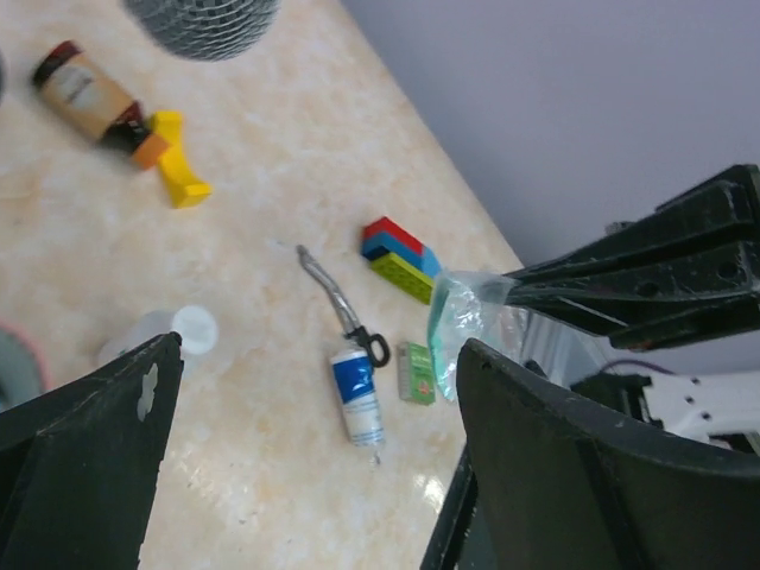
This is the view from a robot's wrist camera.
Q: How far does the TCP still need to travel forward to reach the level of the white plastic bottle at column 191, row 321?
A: 3.5 in
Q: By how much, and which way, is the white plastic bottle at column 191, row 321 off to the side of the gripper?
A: left: 2.7 in
